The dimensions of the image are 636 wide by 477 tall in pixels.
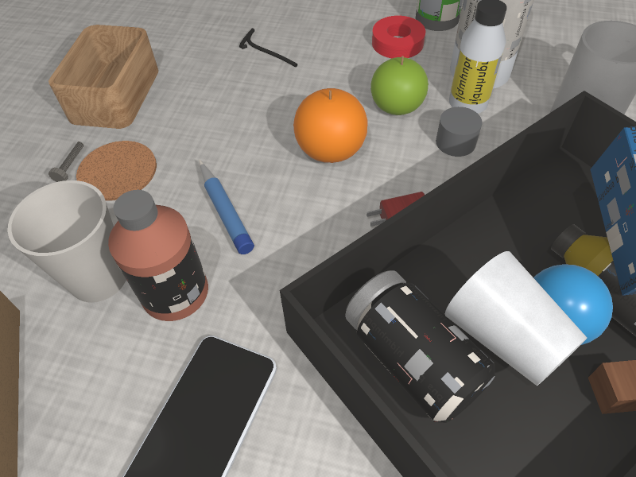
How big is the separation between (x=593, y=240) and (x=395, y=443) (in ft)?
0.83

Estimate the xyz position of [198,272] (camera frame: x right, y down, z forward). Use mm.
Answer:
(-106, 30, 481)

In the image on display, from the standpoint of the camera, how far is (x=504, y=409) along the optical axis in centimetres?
44.0

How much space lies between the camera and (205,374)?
18.06 inches

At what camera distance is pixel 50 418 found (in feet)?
1.47

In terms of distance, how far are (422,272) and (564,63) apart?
38.2 centimetres

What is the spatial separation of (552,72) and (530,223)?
0.26m

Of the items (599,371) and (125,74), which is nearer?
(599,371)

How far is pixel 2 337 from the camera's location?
46.0 centimetres

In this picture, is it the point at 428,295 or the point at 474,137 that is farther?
the point at 474,137

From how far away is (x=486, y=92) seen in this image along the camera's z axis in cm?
62.5

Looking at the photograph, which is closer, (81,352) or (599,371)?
(599,371)

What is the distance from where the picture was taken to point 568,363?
0.46m

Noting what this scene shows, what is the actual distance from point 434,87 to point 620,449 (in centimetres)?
44.7

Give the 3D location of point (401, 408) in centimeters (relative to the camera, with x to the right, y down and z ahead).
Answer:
(6.8, 13.8, 44.2)

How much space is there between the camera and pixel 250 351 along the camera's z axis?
0.47 meters

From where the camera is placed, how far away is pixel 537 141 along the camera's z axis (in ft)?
1.80
